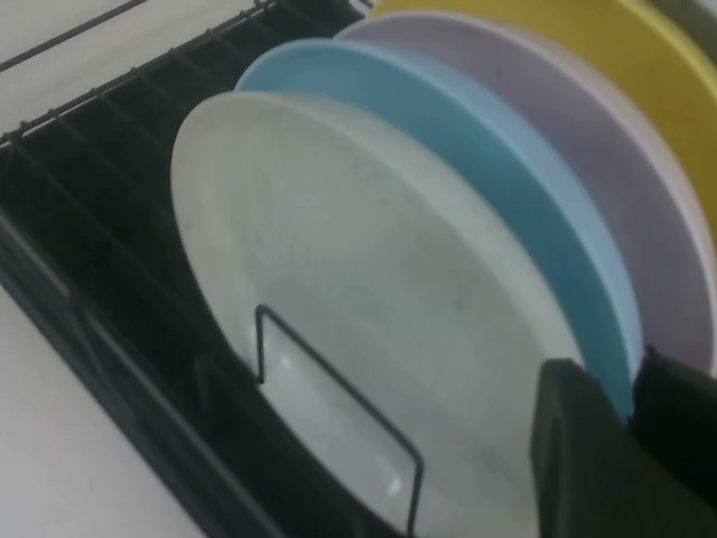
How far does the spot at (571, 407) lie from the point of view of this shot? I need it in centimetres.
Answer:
9.5
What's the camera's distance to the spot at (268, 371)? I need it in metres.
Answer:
0.289
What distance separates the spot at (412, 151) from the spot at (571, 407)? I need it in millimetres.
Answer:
94
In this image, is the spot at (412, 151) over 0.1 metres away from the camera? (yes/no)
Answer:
Yes.
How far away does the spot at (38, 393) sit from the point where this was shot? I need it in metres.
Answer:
0.344
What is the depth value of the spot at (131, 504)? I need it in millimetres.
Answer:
308
